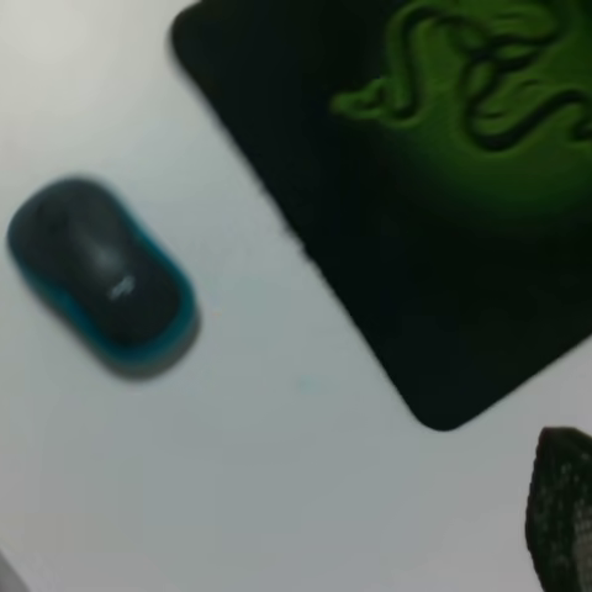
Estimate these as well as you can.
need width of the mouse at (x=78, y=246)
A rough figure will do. About 54mm
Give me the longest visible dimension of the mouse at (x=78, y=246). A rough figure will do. About 96mm
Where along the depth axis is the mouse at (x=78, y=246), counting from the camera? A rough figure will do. About 330mm
